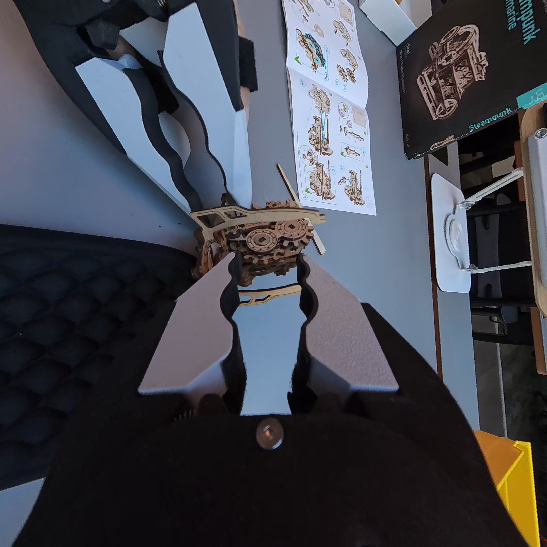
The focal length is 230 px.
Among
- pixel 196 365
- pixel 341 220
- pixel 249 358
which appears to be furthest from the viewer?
pixel 341 220

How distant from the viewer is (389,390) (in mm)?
62

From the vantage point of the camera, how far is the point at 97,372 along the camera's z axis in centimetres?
12.8

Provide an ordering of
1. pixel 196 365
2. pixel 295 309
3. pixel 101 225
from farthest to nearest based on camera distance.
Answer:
pixel 295 309 > pixel 101 225 > pixel 196 365

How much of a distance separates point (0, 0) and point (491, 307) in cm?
163.5

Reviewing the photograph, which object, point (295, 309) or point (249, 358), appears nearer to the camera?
point (249, 358)

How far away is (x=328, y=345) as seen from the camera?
0.246ft

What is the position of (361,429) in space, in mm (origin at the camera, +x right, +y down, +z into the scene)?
(19, 35, 51)

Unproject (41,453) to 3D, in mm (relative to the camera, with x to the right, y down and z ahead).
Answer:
(-114, 88, 112)

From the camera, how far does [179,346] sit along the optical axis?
0.075 metres

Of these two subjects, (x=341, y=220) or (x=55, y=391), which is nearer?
(x=55, y=391)

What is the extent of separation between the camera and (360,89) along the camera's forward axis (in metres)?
0.314

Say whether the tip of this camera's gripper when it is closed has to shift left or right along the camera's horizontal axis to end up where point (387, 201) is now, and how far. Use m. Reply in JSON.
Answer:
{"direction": "right", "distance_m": 0.173}

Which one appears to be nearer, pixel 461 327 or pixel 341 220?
pixel 341 220

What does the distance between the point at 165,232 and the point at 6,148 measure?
8.9cm

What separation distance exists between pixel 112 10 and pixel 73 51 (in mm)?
29

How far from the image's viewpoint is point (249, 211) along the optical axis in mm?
131

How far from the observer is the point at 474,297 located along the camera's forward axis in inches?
44.40

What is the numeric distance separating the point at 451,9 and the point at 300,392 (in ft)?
1.803

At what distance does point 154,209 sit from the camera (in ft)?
0.547

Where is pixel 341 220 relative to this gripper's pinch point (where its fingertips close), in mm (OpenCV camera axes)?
(85, -52, 128)

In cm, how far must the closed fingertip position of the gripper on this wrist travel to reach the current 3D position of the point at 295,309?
9.6

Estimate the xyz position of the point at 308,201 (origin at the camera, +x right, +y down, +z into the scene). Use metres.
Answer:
(0.039, -0.079, 0.252)

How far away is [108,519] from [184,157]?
7.44 inches

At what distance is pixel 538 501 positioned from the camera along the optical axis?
3080 mm

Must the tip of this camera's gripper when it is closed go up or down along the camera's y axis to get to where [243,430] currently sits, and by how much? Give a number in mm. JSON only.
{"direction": "down", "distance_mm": 48}
